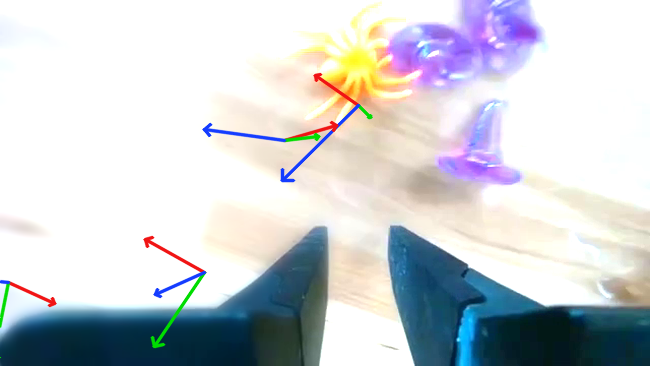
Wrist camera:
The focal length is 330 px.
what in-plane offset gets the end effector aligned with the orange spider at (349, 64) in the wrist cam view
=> 0.2 inches to the left, 2.1 inches up
